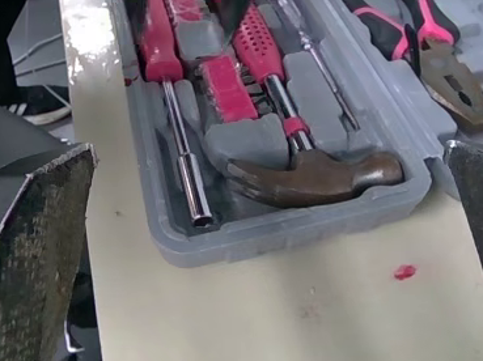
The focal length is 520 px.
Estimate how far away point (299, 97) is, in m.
0.256
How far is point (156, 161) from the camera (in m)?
0.230
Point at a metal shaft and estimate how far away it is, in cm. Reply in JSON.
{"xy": [187, 164], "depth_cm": 22.7}
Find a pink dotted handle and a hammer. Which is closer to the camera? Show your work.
Pink dotted handle: pixel (159, 52), depth: about 26.6 cm
Hammer: pixel (318, 179), depth: about 21.7 cm
Depths: 21.7 < 26.6
Closer to the camera: hammer
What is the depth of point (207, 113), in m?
0.253
